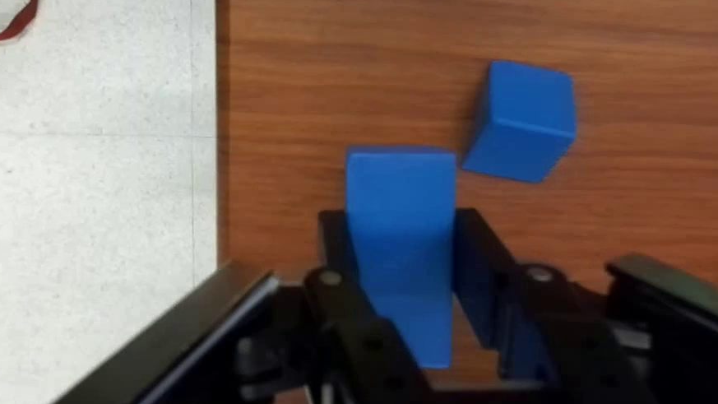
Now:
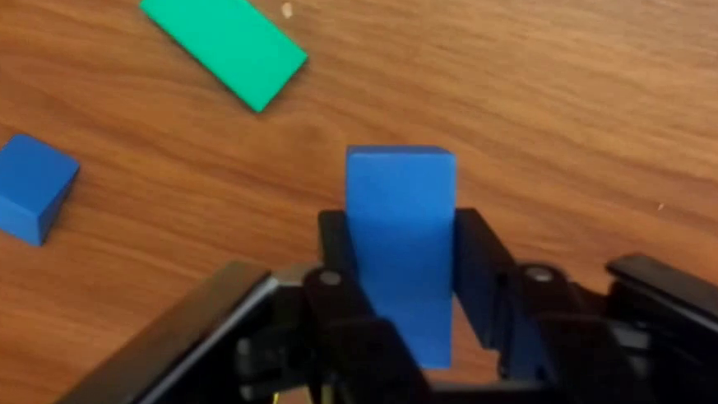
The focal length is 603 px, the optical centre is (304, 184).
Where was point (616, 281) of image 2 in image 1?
on the gripper
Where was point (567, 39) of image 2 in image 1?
out of view
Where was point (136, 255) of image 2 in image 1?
[654, 162]
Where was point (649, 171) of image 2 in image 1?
out of view
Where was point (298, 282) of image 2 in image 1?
on the gripper
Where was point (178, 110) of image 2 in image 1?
out of view
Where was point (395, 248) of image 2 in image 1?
moved
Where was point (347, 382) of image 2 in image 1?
on the gripper
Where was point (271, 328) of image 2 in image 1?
on the gripper
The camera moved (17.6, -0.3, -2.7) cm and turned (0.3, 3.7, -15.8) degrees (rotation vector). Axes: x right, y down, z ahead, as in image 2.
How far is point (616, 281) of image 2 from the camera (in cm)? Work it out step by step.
Same point in image 1: it moves with the camera, so can't triangulate
Depth by eye ~ 12.4 cm
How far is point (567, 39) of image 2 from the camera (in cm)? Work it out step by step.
Same point in image 1: out of view, so can't triangulate
Depth by eye ~ 23.0 cm
